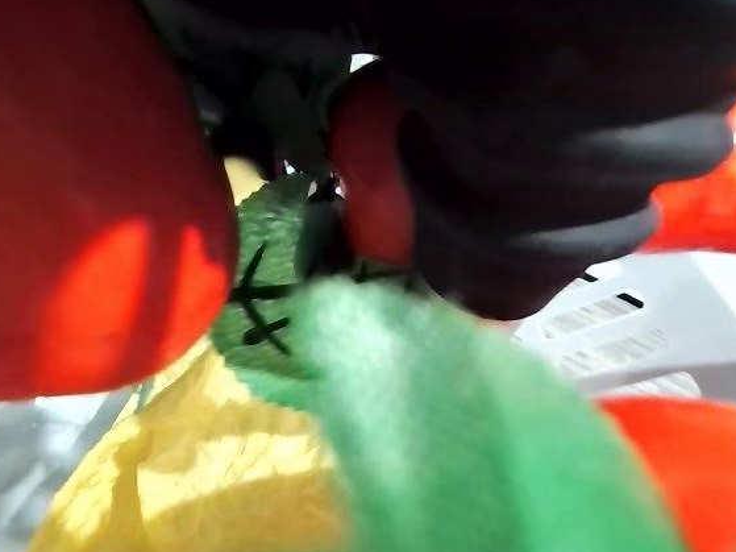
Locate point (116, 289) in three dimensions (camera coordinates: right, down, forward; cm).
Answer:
(-3.9, 0.2, 6.2)

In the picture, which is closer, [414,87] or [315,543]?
[414,87]

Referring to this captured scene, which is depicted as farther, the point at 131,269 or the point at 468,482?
the point at 468,482

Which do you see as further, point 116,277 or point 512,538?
point 512,538

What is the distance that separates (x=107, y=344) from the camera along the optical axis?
6.6 centimetres

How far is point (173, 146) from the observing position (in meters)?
0.06

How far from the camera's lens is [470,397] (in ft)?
0.30

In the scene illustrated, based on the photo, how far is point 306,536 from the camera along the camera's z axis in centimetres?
9.1

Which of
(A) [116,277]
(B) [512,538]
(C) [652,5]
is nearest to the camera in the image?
(C) [652,5]

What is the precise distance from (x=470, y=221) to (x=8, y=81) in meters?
0.06

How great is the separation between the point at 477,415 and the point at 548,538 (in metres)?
0.03

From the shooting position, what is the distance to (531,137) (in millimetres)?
52

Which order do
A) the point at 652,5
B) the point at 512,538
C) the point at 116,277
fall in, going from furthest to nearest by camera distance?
the point at 512,538 > the point at 116,277 > the point at 652,5

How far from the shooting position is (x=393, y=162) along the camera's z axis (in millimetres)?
67

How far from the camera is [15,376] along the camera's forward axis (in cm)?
6.1

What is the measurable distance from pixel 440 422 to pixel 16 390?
0.257 ft

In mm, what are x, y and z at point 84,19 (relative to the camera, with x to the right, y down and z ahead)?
(-34, -31, 48)

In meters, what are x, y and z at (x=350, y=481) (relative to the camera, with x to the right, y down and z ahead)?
(-0.004, 0.047, 0.091)

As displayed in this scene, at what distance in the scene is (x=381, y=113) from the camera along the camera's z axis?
65 millimetres

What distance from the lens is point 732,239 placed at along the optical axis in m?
0.09

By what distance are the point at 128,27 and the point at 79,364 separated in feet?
0.17

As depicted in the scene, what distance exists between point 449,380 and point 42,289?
3.01 inches

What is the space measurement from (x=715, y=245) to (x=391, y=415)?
8.4cm
